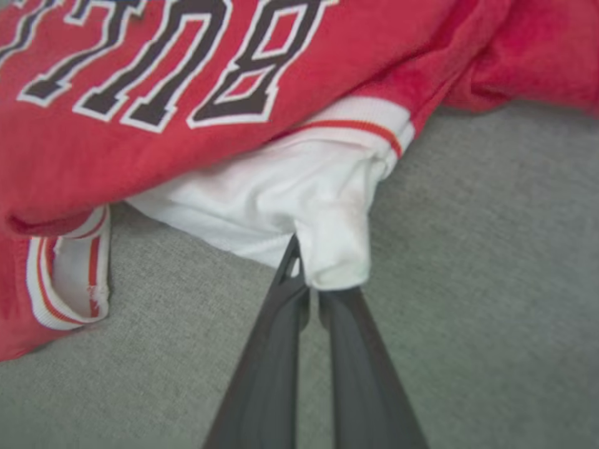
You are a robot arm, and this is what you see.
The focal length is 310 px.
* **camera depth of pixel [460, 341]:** 0.115 m
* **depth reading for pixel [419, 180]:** 0.121 m
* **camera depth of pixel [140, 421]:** 0.136 m
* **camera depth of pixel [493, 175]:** 0.117 m
